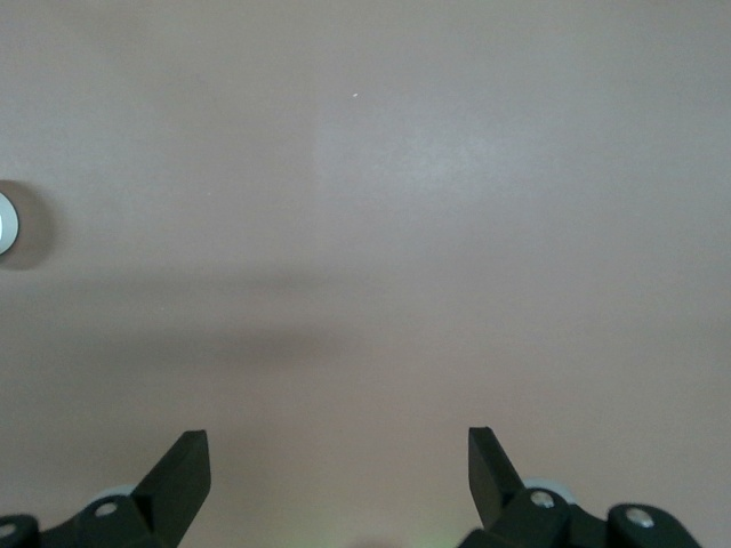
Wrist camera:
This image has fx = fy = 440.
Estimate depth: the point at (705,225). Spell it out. sixty-one centimetres
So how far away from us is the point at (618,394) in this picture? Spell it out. sixty-five centimetres
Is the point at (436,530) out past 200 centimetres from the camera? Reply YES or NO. NO
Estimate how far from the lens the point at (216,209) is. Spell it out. sixty centimetres
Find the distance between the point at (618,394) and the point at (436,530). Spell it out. thirty-four centimetres
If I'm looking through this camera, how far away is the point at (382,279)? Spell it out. sixty-two centimetres
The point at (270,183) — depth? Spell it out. sixty centimetres
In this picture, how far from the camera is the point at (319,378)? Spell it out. sixty-four centimetres
